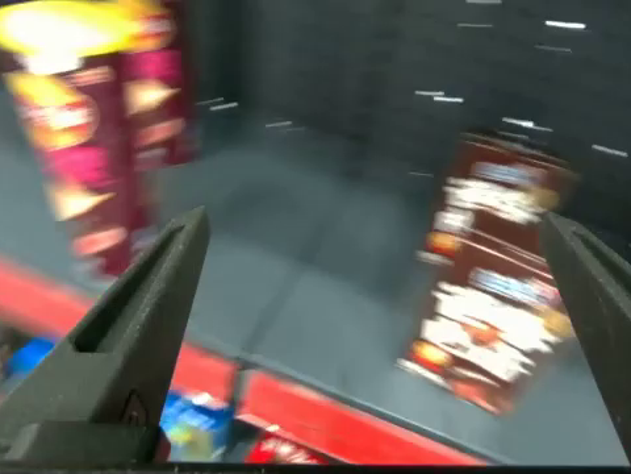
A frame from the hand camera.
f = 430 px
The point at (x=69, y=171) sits 0.32 m from the camera.
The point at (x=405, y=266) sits 0.44 m from the camera.
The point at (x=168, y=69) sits 0.46 m from the camera.
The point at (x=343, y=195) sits 0.52 m from the camera.
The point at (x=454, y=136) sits 0.48 m from the camera.
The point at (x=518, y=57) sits 0.41 m from the camera.
